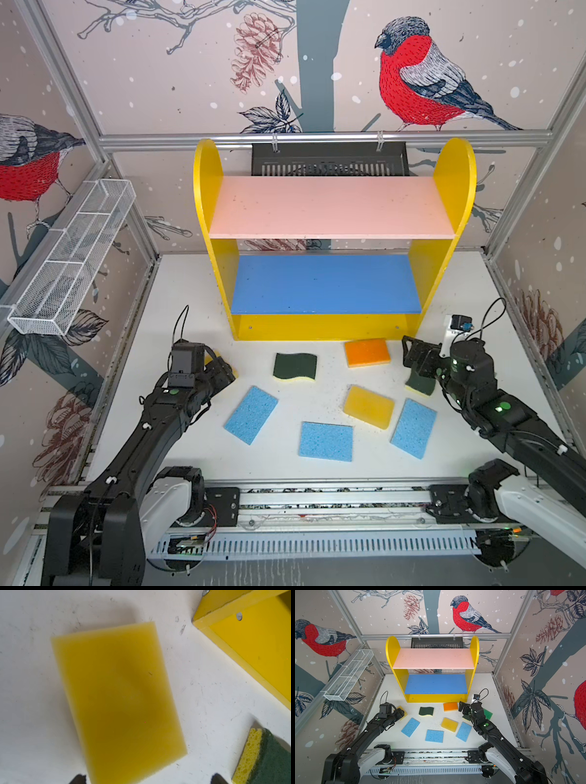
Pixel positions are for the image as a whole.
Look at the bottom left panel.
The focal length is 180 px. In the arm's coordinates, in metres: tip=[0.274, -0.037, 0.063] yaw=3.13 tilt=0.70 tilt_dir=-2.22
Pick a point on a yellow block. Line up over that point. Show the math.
Yellow block: pixel (118, 706)
Where the gripper would land: (116, 751)
Gap right in the picture ≈ -0.007 m
Gap up in the picture ≈ 0.036 m
Picture right, in the arm's axes = (cos(yaw), sin(yaw)) = (cos(3.13), sin(3.13)) = (-1.000, 0.012)
Picture up, in the arm's axes = (-sin(yaw), cos(yaw)) = (-0.012, -1.000)
Move = gap right × picture right + gap up × picture up = -0.007 × (-1.000, 0.012) + 0.036 × (-0.012, -1.000) = (0.007, -0.036) m
Goal = tip + move = (0.274, -0.037) + (0.007, -0.036) = (0.281, -0.073) m
Length of the move = √(0.007² + (-0.036)²) = 0.037 m
Already lined up (within 0.02 m)? 0.037 ≥ 0.02, so no
